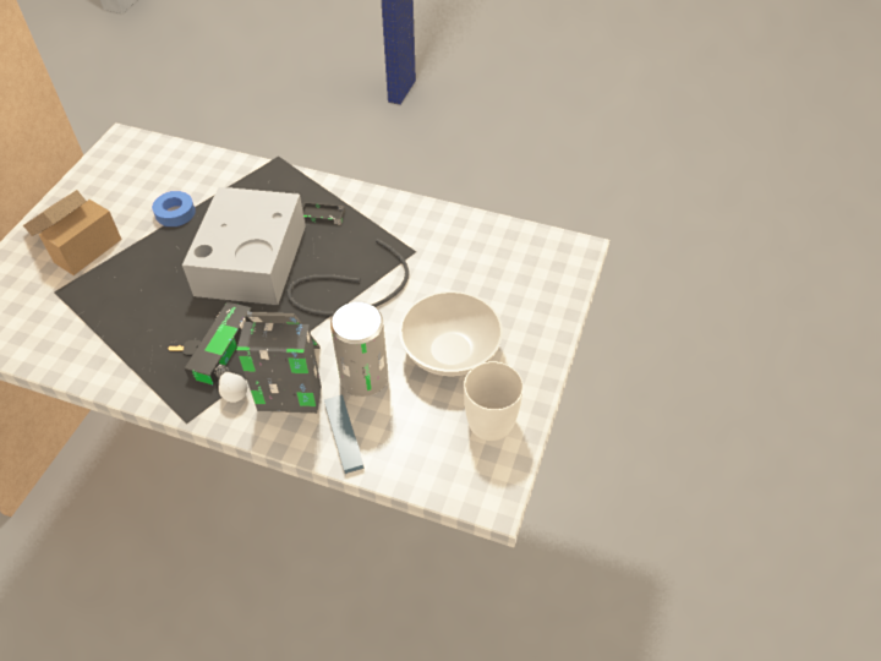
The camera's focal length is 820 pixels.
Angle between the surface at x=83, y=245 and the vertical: 0°
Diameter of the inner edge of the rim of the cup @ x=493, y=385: 0.070 meters
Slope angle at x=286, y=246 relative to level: 88°
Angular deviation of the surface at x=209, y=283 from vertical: 0°
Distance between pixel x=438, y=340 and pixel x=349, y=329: 0.177 meters
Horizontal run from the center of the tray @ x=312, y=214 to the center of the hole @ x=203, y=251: 0.207 meters
